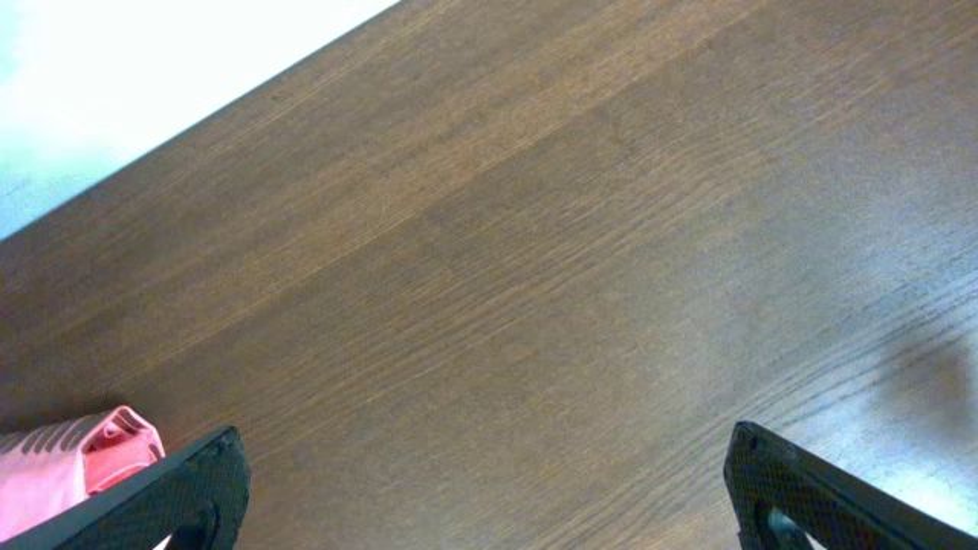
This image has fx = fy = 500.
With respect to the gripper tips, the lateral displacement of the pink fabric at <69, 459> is 265 mm left.
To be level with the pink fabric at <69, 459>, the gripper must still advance 155 mm.
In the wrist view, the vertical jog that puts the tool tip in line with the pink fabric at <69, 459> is 168 mm down.
